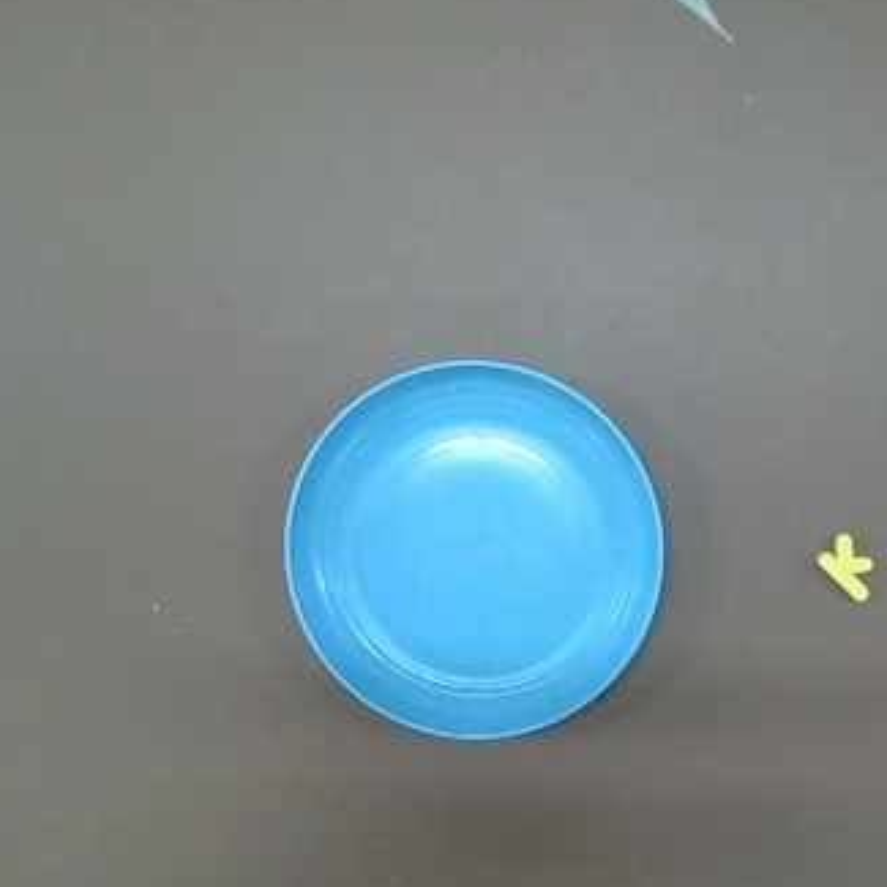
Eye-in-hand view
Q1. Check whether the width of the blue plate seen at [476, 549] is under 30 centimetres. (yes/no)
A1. Yes.

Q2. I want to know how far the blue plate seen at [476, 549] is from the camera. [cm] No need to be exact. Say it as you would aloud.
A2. Fifty-seven centimetres.

